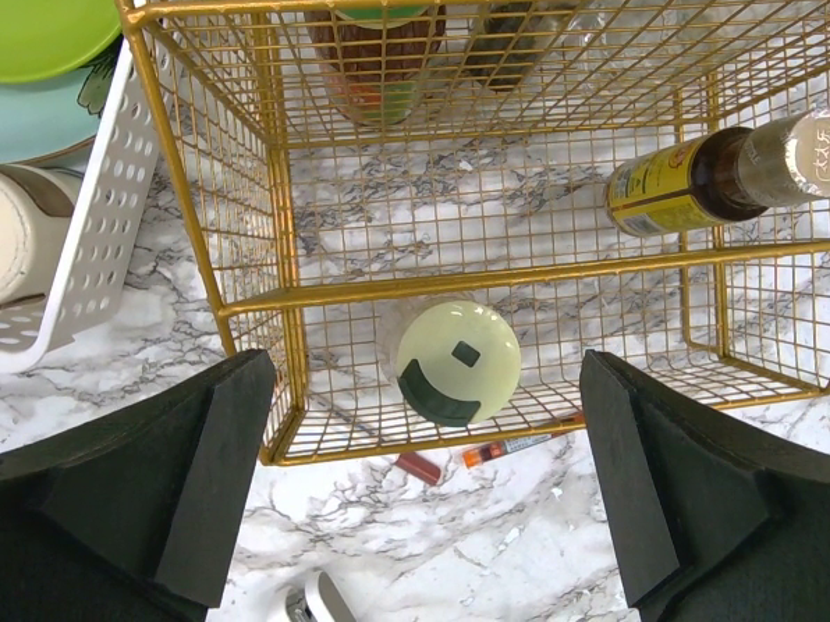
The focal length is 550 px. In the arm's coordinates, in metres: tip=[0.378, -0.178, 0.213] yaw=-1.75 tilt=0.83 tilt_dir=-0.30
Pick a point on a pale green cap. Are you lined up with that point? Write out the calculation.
Pale green cap: pixel (457, 361)
Where the gripper would land if lowered vertically: (414, 340)
Offset right in the image: about 0.016 m
Offset up in the image: about -0.008 m
Image right, in the arm's axes = (cos(yaw), sin(yaw)) = (cos(-1.75), sin(-1.75)) = (-0.178, -0.984)
Image up, in the arm's axes = (-sin(yaw), cos(yaw)) = (0.984, -0.178)
Move = offset right * image right + offset up * image up = 0.016 * (-0.178, -0.984) + (-0.008) * (0.984, -0.178) = (-0.011, -0.014) m
Target = tip + move = (0.378, -0.178) + (-0.011, -0.014) = (0.367, -0.192) m
Length of the move = sqrt((-0.011)^2 + (-0.014)^2) = 0.018 m
Lined up (within 0.02 m)? 0.018 < 0.02, so yes
